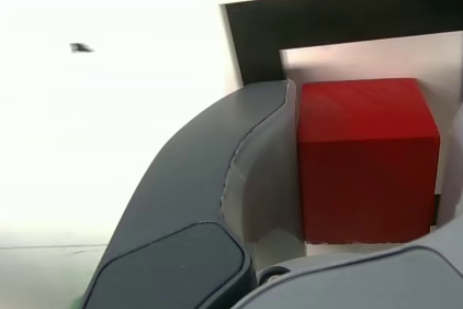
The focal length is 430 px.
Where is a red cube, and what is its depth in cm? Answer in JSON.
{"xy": [368, 132], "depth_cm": 12.1}
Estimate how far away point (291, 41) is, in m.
0.148
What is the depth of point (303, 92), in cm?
14.7
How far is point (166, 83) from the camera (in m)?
0.161
